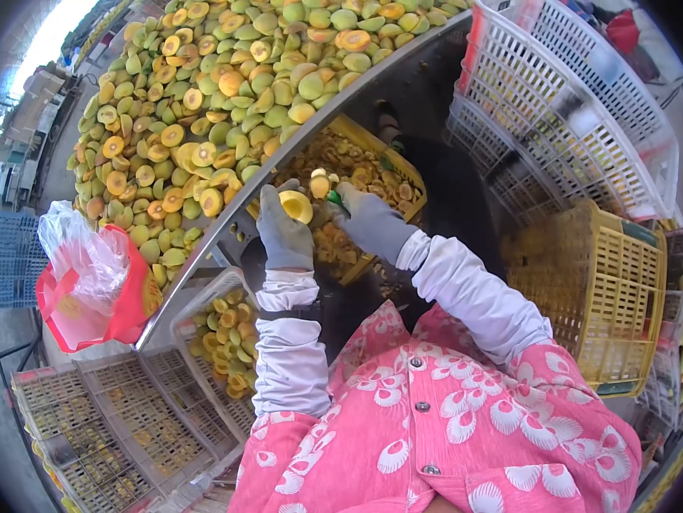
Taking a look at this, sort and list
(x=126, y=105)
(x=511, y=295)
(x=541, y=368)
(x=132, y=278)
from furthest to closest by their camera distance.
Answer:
(x=126, y=105) → (x=132, y=278) → (x=511, y=295) → (x=541, y=368)

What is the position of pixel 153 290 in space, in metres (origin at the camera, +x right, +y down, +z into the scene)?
(-0.379, 0.064, 0.431)

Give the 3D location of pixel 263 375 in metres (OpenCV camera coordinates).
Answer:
(-0.101, 0.154, 0.306)

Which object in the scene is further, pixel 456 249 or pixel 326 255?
pixel 326 255

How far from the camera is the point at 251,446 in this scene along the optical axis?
9.11 inches

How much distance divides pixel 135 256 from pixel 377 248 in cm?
41.9

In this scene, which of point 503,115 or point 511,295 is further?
point 503,115

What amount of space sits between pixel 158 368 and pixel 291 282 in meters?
0.811

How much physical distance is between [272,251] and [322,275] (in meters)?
0.347

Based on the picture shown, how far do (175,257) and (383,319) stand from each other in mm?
437

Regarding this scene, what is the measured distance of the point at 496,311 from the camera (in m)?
0.264

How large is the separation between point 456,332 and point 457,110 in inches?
23.26

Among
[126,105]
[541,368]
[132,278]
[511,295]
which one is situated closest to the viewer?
[541,368]

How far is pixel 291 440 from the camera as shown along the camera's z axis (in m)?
0.238

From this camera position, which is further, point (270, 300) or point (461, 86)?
point (461, 86)

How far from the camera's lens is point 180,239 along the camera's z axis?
0.498m

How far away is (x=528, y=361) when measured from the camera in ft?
0.692

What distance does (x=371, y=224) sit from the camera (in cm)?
33.6

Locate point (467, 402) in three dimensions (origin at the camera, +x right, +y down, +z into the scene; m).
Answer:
(0.120, 0.136, 0.200)

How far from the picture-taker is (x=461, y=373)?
0.842ft

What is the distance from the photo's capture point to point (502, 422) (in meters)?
0.155

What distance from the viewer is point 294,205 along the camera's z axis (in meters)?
0.380

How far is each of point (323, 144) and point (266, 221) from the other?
504 mm
